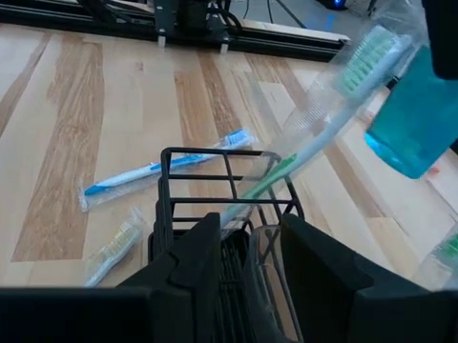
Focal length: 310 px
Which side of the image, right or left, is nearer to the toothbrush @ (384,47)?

right

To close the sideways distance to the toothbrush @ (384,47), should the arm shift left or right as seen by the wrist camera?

right

